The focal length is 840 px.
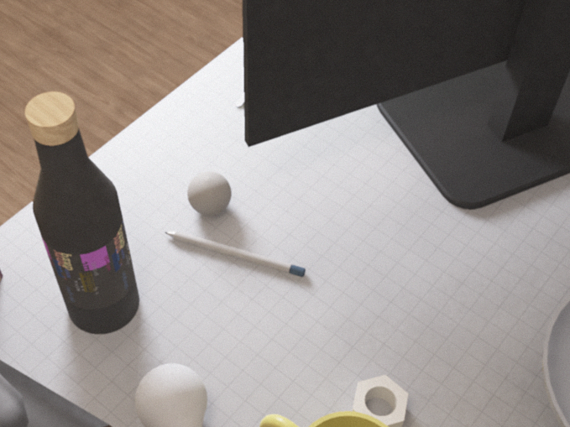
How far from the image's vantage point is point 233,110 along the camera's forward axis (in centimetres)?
83.7

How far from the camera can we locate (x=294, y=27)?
0.604m

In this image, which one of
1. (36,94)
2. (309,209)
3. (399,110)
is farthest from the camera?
(36,94)

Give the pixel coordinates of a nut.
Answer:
(385, 393)

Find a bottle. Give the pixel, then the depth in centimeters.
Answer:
[81, 221], 56.6 centimeters

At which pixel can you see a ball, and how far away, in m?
(209,193), 0.727 m

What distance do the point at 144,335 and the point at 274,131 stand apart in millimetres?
198

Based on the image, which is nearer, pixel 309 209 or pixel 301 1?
pixel 301 1

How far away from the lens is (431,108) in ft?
2.729

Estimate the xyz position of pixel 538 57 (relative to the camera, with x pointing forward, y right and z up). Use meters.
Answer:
(0.725, 0.219, 0.135)

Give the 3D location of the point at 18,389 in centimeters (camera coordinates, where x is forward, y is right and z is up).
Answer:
(41.1, -13.2, -8.7)

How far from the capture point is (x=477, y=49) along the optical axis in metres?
0.722

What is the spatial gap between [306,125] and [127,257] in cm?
18.5

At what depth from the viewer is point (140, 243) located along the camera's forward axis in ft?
2.415

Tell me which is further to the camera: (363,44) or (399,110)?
(399,110)

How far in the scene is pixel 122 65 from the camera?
200.6cm

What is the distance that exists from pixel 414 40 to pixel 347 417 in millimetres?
313

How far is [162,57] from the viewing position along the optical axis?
79.76 inches

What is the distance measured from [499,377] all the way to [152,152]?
37.6cm

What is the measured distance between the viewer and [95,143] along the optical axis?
185.1 cm
